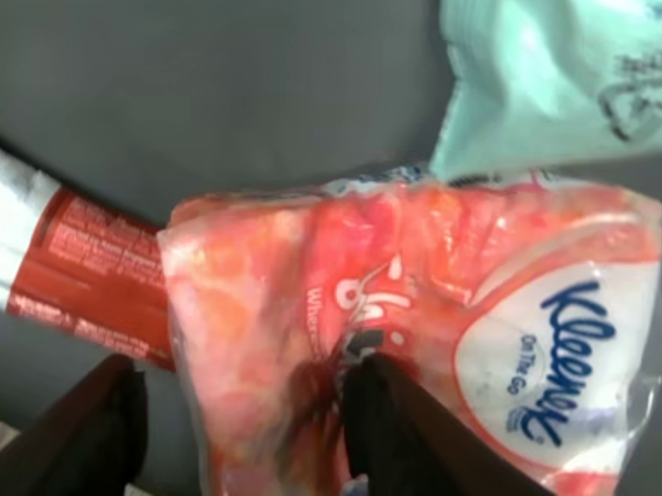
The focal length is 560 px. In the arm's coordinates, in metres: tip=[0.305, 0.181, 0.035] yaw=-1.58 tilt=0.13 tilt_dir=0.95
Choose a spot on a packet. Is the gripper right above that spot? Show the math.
Packet: pixel (624, 19)
Spot straight below the gripper: (250, 384)
Gap right in the picture ~ 0.043 m
Gap up in the picture ~ 0.061 m
Picture right, in the arm's axes = (cos(yaw), sin(yaw)) = (cos(-1.58), sin(-1.58)) = (-0.009, -1.000)
Picture up, in the arm's axes = (-sin(yaw), cos(yaw)) = (1.000, -0.009)
Move = gap right * picture right + gap up * picture up = 0.043 * (-0.009, -1.000) + 0.061 * (1.000, -0.009) = (0.061, -0.044) m
Goal = tip + move = (0.305, 0.181) + (0.061, -0.044) = (0.366, 0.137) m
Distance to move = sqrt(0.061**2 + (-0.044)**2) = 0.075 m
Lined up (within 0.02 m)? 0.075 >= 0.02, so no
